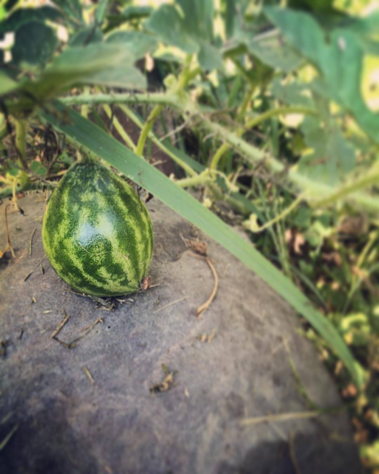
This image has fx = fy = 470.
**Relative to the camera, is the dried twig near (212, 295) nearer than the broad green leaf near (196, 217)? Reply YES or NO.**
NO

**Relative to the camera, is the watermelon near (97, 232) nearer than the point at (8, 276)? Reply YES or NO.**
YES

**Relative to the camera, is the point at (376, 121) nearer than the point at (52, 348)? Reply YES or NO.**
YES

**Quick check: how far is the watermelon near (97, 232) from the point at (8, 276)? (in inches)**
~3.8in

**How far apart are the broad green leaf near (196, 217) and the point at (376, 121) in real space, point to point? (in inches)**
~5.1in

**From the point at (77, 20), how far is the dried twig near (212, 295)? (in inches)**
~8.4in

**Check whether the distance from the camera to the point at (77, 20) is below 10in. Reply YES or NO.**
NO

